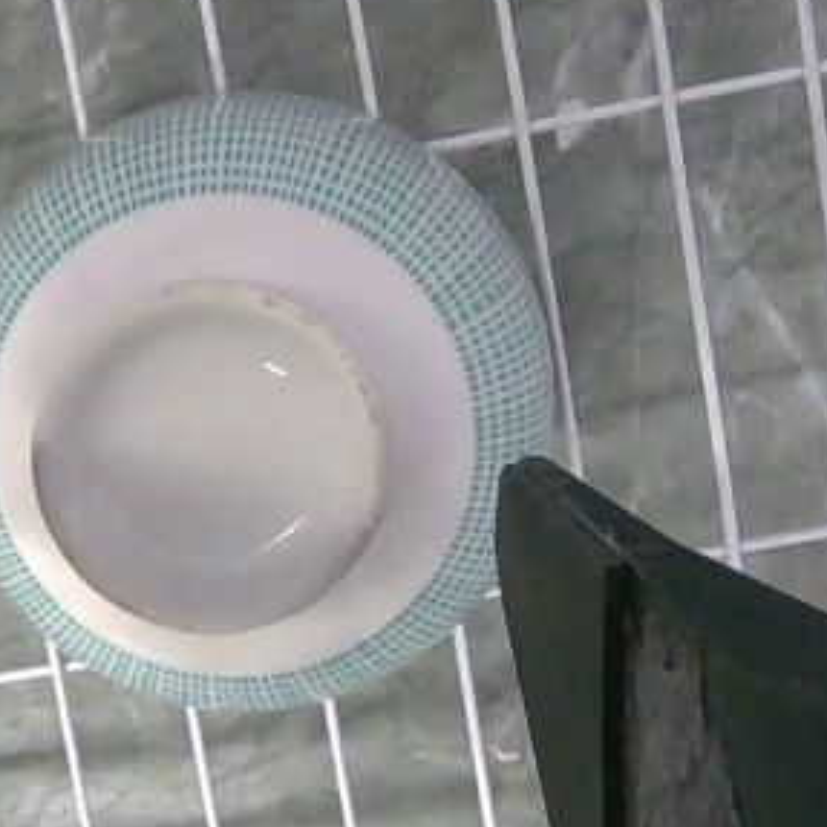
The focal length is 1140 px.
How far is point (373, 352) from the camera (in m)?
0.164
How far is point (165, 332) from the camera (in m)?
0.157
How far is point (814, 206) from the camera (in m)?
0.248
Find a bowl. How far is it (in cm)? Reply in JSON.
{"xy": [243, 376], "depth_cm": 15.7}
